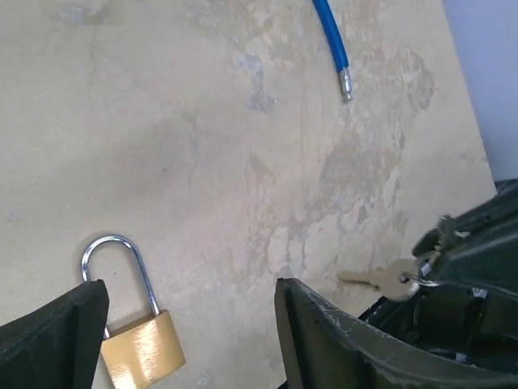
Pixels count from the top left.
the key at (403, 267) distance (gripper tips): 92 mm
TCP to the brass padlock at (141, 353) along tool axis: 39 mm
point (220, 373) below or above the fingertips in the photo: Below
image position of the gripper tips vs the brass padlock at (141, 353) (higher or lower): Higher
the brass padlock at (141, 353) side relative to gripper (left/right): Left
